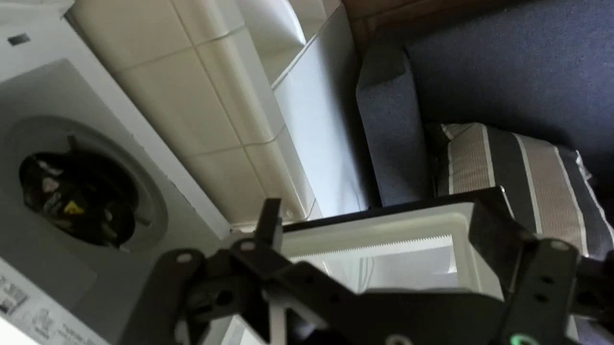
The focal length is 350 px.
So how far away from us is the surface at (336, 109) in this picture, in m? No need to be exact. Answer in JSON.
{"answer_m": 0.87}

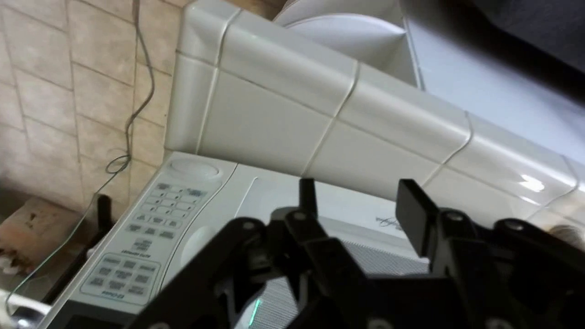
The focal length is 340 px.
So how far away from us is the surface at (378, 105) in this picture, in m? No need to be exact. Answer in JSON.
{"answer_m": 0.38}

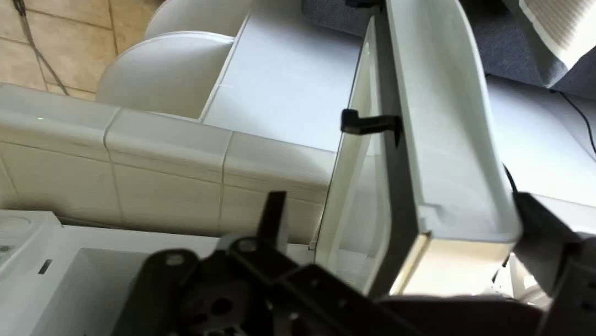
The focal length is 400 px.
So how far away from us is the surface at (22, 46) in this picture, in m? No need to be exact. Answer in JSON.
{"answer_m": 1.60}

